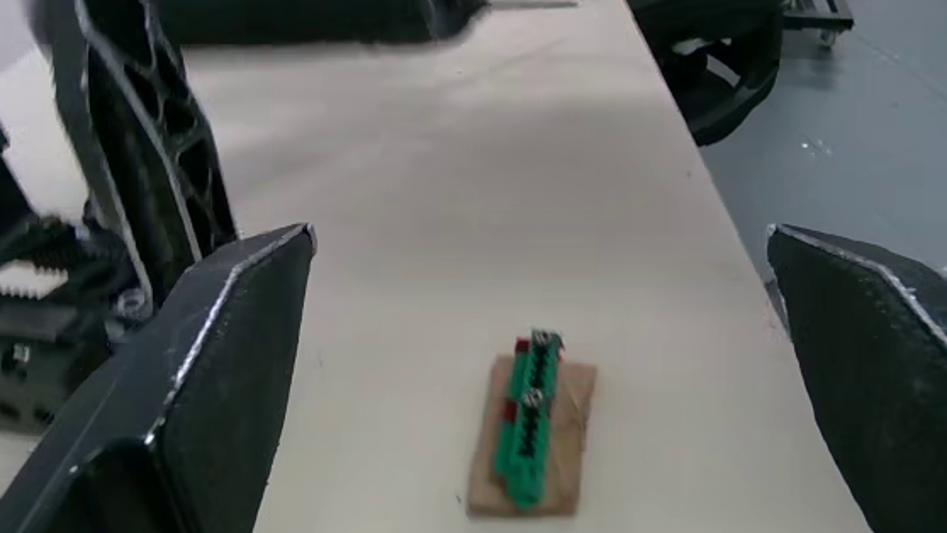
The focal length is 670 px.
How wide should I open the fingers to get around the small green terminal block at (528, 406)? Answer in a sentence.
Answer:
The span of the small green terminal block at (528, 406) from edge to edge is 1.2 cm.
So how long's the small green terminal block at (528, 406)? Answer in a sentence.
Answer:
Along its longest axis, the small green terminal block at (528, 406) measures 4.9 cm.
